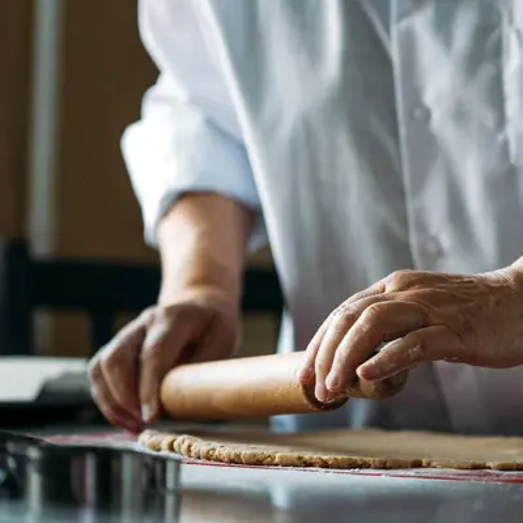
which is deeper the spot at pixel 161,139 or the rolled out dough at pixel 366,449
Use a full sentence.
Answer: Ranking the spot at pixel 161,139 and the rolled out dough at pixel 366,449 by depth, the farther comes out as the spot at pixel 161,139.
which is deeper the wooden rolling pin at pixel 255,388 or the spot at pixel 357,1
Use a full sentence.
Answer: Ranking the wooden rolling pin at pixel 255,388 and the spot at pixel 357,1 by depth, the farther comes out as the spot at pixel 357,1.
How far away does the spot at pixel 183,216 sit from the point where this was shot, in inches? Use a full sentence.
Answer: The spot at pixel 183,216 is at a depth of 59.6 in.
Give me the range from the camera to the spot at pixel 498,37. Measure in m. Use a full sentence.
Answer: Measured from the camera, the spot at pixel 498,37 is 1.351 m away.
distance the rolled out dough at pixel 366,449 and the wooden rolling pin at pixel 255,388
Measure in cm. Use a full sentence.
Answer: The actual distance between the rolled out dough at pixel 366,449 and the wooden rolling pin at pixel 255,388 is close to 8.3 cm.
